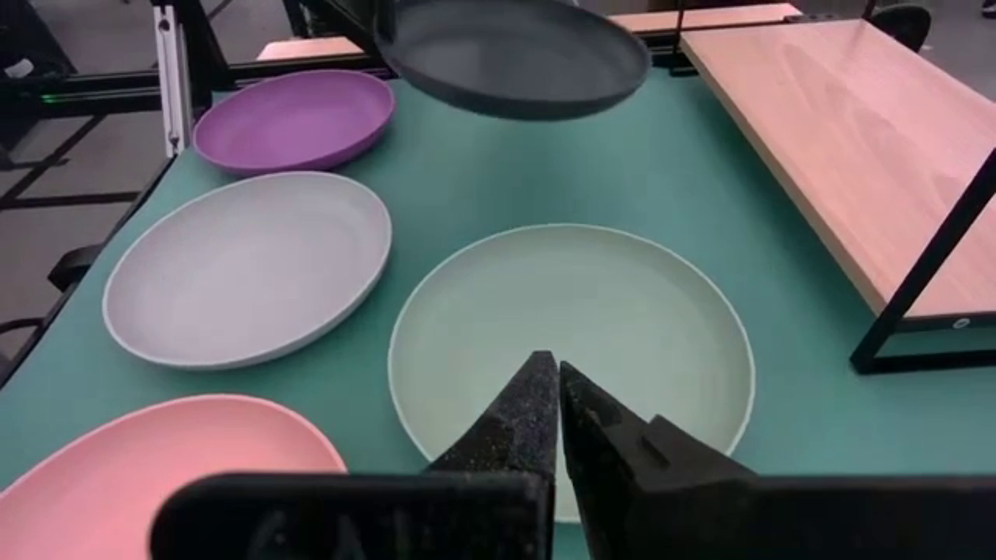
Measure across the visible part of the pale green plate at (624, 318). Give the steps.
Real span ≈ 19.5 cm
Opposite edges: (390, 344), (748, 336)
Span in the image = √((748 - 390)² + (344 - 336)²) = 358 px
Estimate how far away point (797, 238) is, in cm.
36.1
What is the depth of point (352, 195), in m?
0.392
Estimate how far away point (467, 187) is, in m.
0.421
